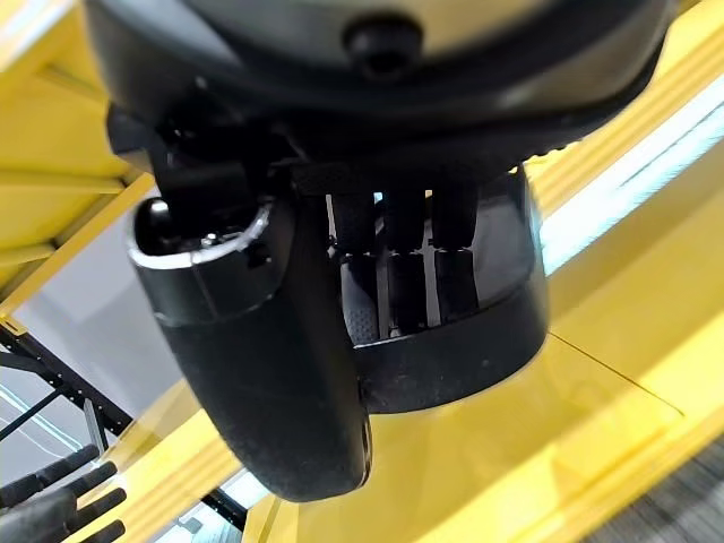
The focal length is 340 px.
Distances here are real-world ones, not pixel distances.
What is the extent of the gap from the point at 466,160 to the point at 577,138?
2.0cm

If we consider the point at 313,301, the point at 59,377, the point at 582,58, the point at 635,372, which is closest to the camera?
the point at 582,58

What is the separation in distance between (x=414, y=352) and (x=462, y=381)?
0.054 feet

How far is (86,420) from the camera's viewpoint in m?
0.785

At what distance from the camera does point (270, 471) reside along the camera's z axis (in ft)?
0.250

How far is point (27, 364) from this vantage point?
709 mm

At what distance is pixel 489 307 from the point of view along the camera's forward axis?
89 mm

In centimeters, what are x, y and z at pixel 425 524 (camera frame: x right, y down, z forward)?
(10.7, 40.2, 56.3)

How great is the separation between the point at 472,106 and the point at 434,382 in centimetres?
6.6

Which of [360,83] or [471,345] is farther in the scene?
[471,345]

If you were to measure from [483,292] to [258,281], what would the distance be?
2.50 inches

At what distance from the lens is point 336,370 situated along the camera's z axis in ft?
0.236

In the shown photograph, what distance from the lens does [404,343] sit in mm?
87

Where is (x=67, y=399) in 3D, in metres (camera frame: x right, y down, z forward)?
(-0.671, 0.273, 0.779)

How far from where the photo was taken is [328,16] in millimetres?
42

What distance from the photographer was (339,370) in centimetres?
7.3

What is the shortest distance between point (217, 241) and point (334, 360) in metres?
0.033

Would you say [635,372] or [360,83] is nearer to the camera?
[360,83]

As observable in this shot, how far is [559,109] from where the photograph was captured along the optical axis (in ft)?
0.173

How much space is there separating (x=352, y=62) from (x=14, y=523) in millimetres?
294

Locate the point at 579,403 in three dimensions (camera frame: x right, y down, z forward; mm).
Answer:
(354, 198, 552)

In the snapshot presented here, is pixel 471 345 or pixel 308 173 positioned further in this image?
pixel 471 345

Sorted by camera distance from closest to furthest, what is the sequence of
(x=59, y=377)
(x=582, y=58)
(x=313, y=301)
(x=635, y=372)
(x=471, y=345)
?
(x=582, y=58) < (x=313, y=301) < (x=471, y=345) < (x=635, y=372) < (x=59, y=377)
